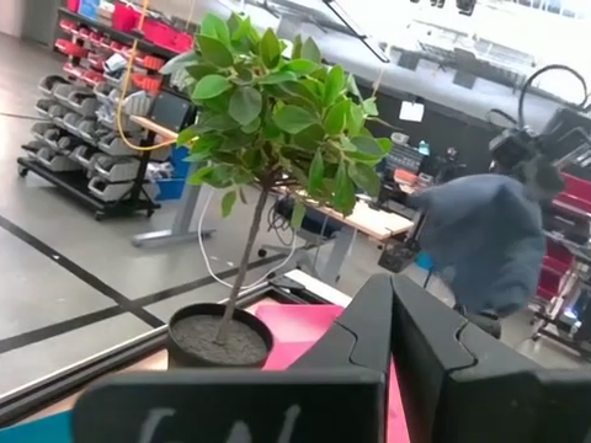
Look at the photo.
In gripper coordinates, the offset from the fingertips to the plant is 76mm to the left, 12mm up and 252mm forward.
